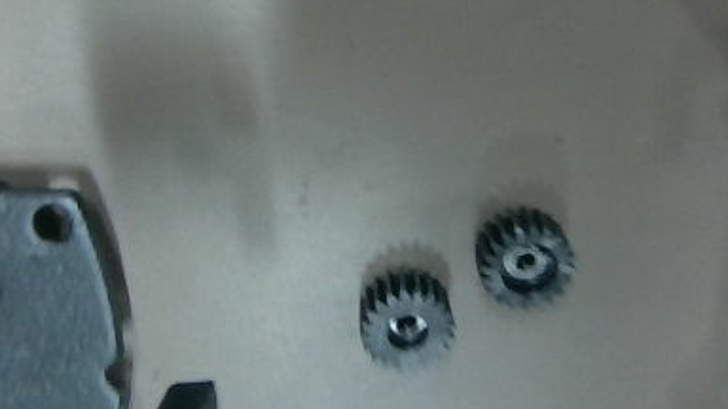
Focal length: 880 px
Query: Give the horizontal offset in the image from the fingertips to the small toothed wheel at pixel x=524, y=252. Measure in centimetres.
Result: 1.3 cm to the right or so.
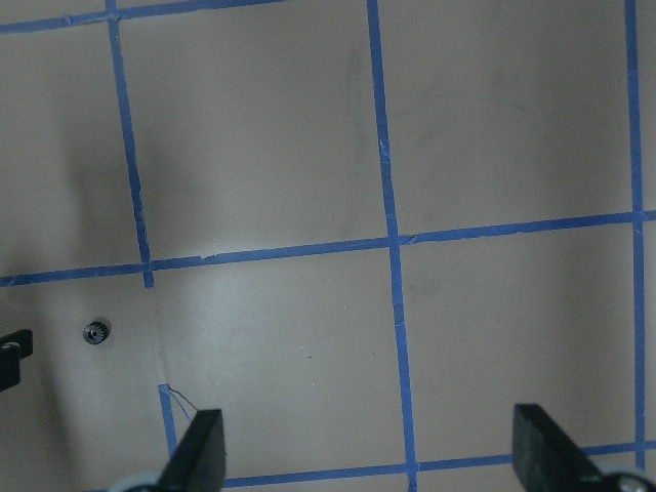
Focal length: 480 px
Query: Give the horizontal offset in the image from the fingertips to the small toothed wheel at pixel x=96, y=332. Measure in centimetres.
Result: 24.7 cm to the left or so.
